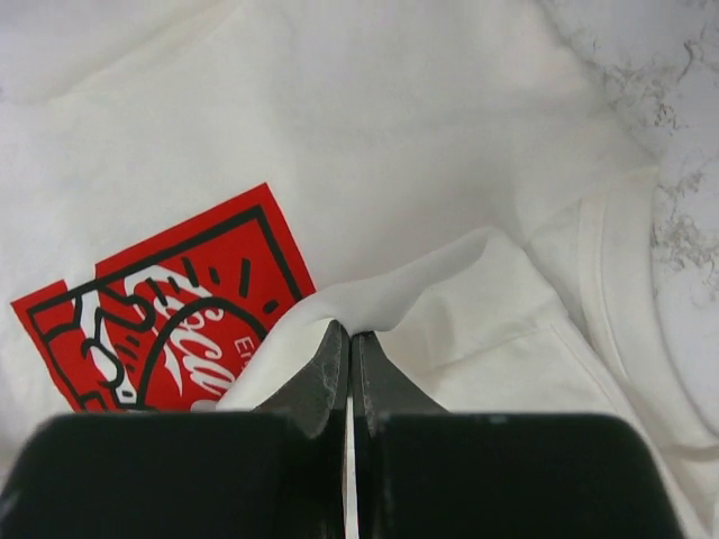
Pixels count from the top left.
the red graphic at pixel (169, 326) depth from viewpoint (cm)	29.7
distance camera to the spot at pixel (601, 294) (cm)	20.8
the spot at pixel (262, 175) depth value (cm)	24.2
camera depth of the spot at pixel (680, 188) (cm)	18.5
estimated 3D distance, the spot at pixel (428, 312) to the red graphic at pixel (169, 326) (cm)	18.1
3D distance between the spot at pixel (327, 154) and the spot at pixel (97, 85) (cm)	14.8
